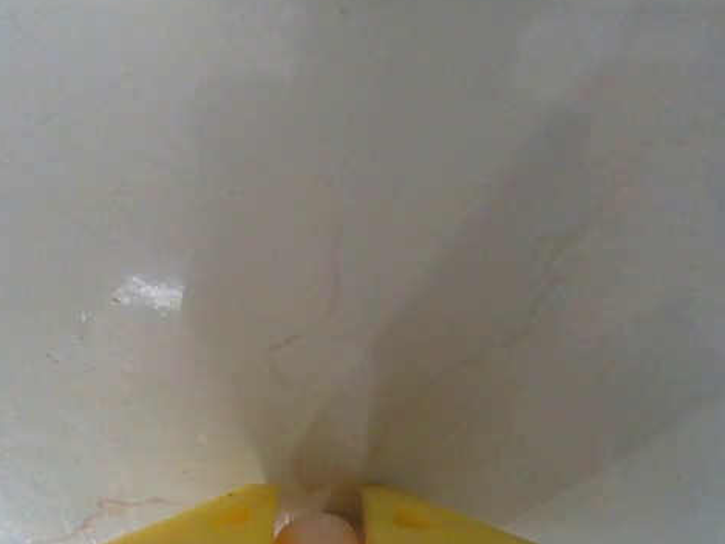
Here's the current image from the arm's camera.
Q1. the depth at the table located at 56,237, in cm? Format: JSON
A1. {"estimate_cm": 6.9}

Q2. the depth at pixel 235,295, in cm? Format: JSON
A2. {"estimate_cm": 7.2}

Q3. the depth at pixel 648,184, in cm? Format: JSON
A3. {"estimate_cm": 6.4}

